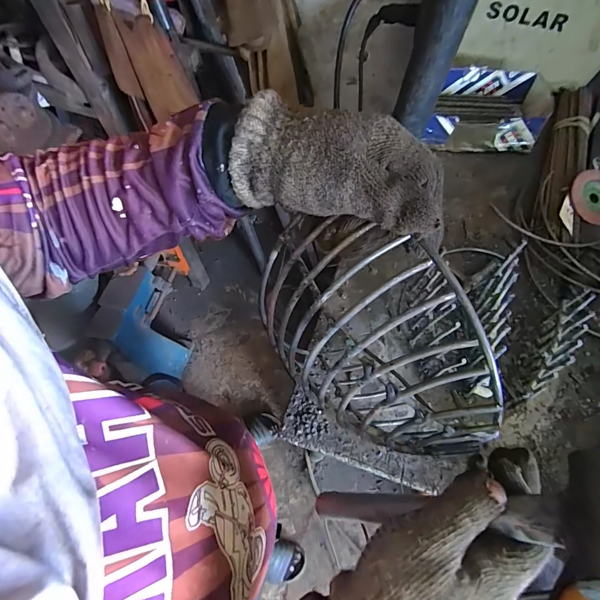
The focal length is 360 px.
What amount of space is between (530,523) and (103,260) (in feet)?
1.150

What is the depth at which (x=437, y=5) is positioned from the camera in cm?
35.7

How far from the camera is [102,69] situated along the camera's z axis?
72.5cm

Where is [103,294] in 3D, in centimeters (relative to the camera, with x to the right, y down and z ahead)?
(-54.3, -1.7, 100.6)

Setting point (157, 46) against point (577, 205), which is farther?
point (157, 46)

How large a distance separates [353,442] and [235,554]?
0.546 feet

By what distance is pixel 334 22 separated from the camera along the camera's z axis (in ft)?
2.976

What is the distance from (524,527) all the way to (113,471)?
25.0cm

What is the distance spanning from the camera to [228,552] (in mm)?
273

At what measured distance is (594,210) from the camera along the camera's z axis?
0.520 m

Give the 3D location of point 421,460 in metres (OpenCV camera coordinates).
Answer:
(0.136, 0.178, 0.392)

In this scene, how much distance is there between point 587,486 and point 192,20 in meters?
1.175

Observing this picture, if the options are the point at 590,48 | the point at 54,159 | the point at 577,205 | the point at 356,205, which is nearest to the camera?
the point at 356,205

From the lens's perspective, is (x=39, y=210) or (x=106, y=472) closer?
(x=106, y=472)

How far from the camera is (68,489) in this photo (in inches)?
6.73

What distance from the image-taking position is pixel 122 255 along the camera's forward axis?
296 mm

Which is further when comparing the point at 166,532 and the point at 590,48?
the point at 590,48

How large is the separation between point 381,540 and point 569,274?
478 millimetres

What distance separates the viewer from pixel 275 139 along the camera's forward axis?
220mm

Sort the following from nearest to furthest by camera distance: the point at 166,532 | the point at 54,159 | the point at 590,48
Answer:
the point at 166,532, the point at 54,159, the point at 590,48

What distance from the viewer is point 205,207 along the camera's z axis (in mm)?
266

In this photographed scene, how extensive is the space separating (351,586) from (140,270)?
3.253ft

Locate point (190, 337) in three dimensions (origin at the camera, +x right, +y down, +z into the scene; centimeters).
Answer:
(-42.5, 14.7, 140.9)
